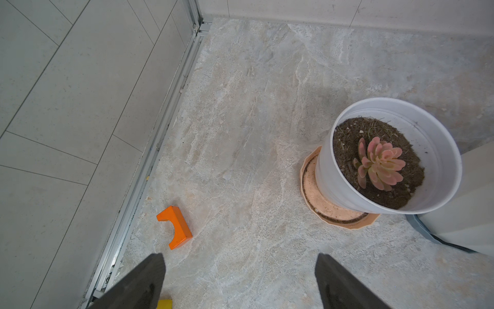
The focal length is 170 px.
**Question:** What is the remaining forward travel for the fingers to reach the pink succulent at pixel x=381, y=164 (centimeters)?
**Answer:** 12.1cm

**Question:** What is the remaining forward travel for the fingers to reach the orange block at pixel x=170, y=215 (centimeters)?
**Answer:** 15.4cm

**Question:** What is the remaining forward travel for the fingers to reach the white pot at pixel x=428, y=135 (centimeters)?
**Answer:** 13.5cm

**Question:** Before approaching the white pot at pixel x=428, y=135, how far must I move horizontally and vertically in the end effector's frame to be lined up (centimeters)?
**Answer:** Right: 22.5cm and up: 2.2cm

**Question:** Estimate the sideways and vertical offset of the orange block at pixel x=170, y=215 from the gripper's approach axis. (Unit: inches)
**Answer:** Left: 4.5in and down: 4.4in

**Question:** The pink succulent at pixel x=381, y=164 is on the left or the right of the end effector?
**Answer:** Right

